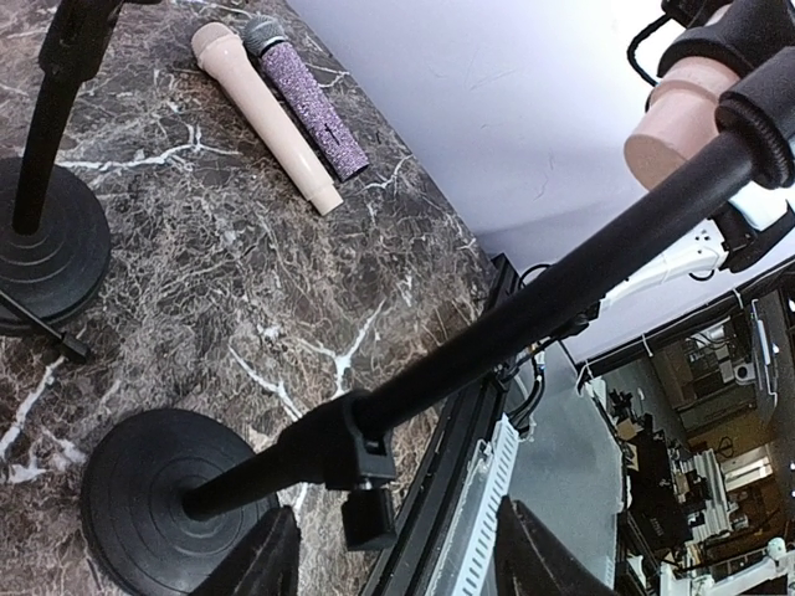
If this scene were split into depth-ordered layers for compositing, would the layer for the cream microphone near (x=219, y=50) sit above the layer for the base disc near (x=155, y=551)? no
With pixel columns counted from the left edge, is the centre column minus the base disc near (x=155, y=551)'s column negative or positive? positive
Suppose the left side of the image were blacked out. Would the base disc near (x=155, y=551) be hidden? yes
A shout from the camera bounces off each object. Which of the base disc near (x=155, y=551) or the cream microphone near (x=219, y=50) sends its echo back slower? the cream microphone
